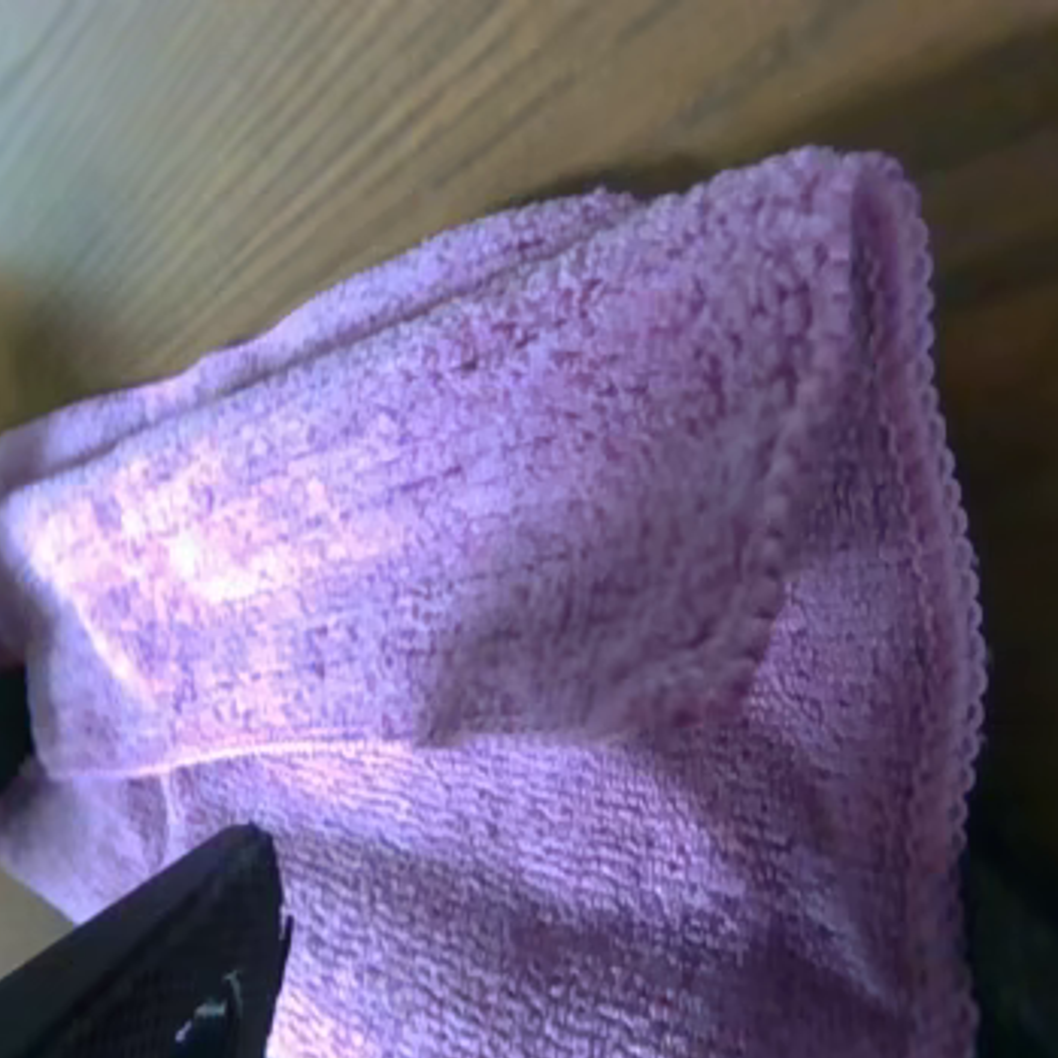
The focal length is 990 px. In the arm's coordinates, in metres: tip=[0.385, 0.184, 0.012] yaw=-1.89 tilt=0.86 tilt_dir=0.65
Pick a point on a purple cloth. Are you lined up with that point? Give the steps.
Purple cloth: at (474, 592)
Spot straight below the gripper: (706, 863)
Error right in the image ≈ -0.037 m
Error up in the image ≈ 0.029 m
Image right, in the arm's axes = (cos(yaw), sin(yaw)) = (cos(-1.89), sin(-1.89)) = (-0.314, -0.949)
Image up, in the arm's axes = (-sin(yaw), cos(yaw)) = (0.949, -0.314)
Move = error right × image right + error up × image up = -0.037 × (-0.314, -0.949) + 0.029 × (0.949, -0.314) = (0.039, 0.026) m
New position = tip + move = (0.385, 0.184) + (0.039, 0.026) = (0.424, 0.210) m
Distance to move = √(0.039² + 0.026²) = 0.047 m
Lined up (within 0.02 m)? 0.047 ≥ 0.02, so no
